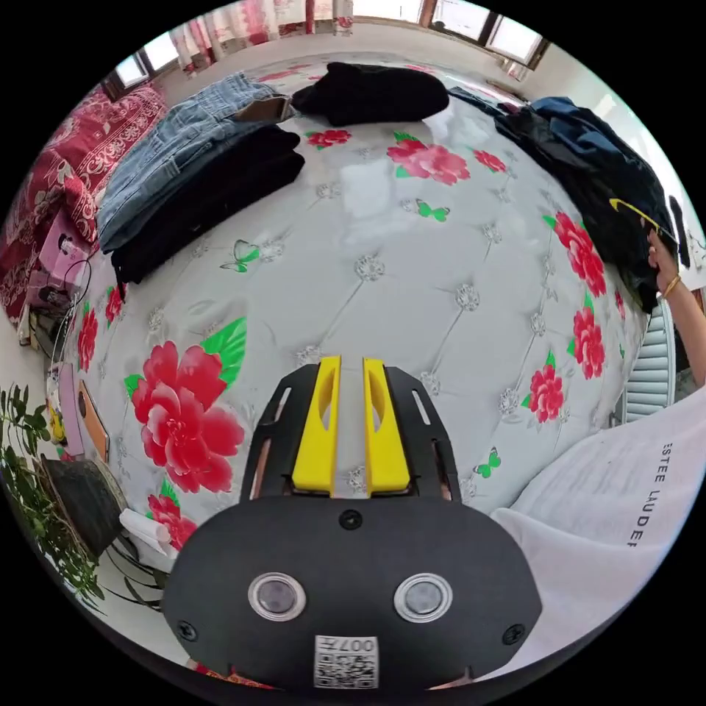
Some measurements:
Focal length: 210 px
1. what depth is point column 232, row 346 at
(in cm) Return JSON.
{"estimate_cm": 23}
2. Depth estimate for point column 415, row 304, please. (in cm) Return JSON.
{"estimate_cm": 24}
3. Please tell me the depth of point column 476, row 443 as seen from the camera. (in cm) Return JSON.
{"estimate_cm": 23}
